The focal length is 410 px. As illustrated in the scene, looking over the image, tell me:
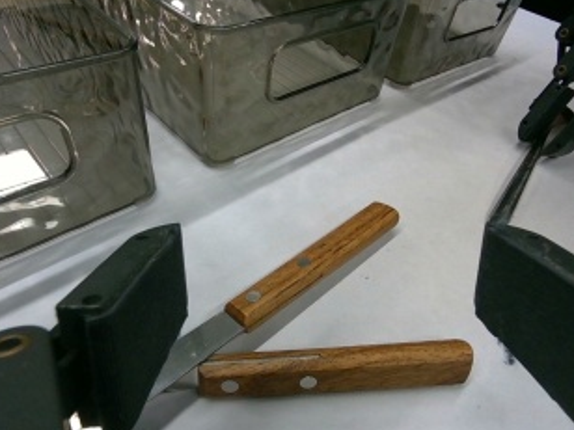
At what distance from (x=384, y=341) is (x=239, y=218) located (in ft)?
0.292

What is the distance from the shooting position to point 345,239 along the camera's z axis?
0.181m

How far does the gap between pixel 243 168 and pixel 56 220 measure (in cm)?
9.5

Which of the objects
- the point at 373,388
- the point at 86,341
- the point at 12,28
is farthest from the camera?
the point at 12,28

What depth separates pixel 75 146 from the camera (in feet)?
0.517

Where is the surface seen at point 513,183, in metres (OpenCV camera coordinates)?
(0.138, -0.019, 0.241)

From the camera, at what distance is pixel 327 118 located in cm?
26.5

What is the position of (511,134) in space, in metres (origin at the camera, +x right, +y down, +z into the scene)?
(0.161, -0.057, 0.284)

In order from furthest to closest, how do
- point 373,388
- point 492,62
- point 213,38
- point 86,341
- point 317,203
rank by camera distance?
point 492,62
point 317,203
point 213,38
point 373,388
point 86,341

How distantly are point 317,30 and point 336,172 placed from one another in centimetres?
7.6

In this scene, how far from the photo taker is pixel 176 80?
20.7 centimetres

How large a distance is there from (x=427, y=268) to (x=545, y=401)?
0.069 m

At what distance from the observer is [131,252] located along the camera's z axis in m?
0.083

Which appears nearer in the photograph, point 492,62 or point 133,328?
point 133,328

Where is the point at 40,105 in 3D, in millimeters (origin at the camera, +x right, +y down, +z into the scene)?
(-84, -37, 140)

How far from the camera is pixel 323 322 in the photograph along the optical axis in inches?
6.51

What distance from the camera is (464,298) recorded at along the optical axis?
0.590 ft

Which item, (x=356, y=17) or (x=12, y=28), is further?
(x=12, y=28)

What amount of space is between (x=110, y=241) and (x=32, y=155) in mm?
74

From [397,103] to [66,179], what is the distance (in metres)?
0.226

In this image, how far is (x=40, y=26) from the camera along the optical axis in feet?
0.814

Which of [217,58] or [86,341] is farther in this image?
[217,58]

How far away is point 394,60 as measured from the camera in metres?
0.302
